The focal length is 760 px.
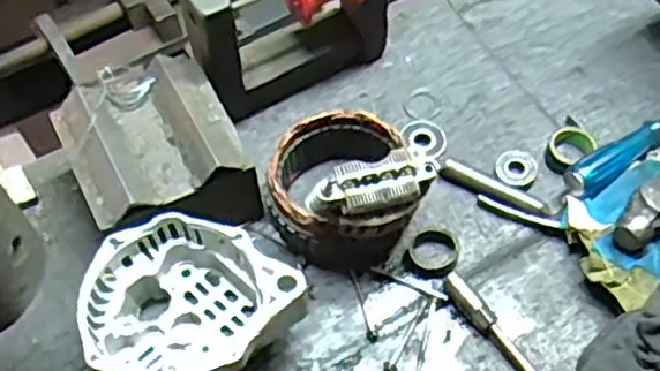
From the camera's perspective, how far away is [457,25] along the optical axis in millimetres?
752

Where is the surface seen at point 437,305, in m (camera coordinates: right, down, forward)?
(0.085, 0.094, 0.584)

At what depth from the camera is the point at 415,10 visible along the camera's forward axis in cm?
75.6

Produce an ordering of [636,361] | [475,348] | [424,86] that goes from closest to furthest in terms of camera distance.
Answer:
[636,361] → [475,348] → [424,86]

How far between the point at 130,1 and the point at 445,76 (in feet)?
1.37

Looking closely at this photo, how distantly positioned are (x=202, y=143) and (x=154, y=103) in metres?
0.07

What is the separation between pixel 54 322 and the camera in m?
0.59

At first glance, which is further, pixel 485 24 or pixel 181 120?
pixel 485 24

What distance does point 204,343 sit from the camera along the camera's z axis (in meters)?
0.56

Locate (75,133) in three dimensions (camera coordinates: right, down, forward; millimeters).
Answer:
(-188, -38, 587)

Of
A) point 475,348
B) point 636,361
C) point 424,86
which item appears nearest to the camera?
point 636,361

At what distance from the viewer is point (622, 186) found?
0.62 meters

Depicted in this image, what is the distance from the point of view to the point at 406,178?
0.53 meters

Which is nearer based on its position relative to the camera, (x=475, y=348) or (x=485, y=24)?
(x=475, y=348)

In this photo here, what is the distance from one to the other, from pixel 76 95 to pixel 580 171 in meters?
0.39

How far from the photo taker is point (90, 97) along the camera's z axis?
1.936 ft

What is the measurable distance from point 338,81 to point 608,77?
25.4 cm

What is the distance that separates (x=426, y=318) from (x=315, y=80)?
0.25 m

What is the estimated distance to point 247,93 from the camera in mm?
667

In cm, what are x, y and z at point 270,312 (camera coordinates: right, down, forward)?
(-3.9, 8.5, 50.5)

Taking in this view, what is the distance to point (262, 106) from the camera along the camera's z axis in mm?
690

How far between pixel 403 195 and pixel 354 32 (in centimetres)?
22.1

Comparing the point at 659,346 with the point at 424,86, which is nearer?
the point at 659,346
